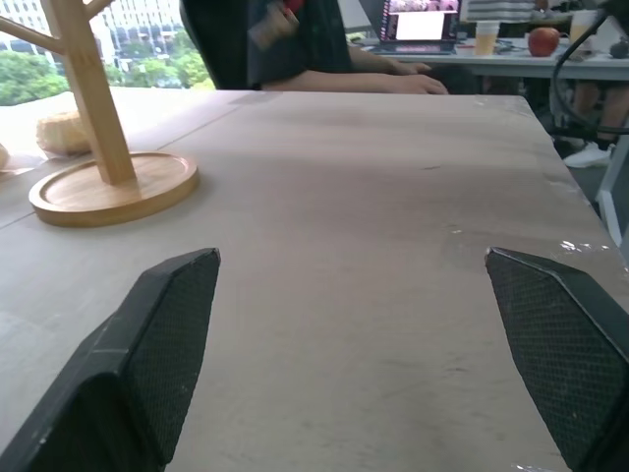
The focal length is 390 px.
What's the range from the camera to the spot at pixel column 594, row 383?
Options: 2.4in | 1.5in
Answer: 2.4in
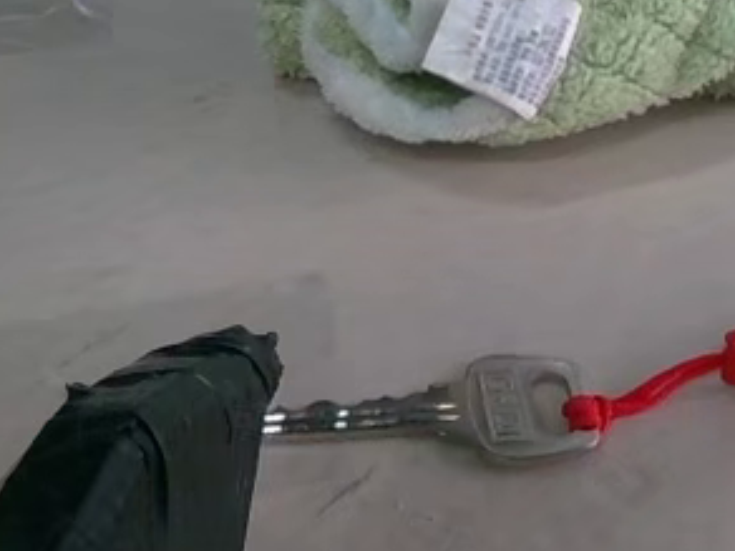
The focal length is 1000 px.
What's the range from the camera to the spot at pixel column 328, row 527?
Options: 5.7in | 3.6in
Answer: 5.7in
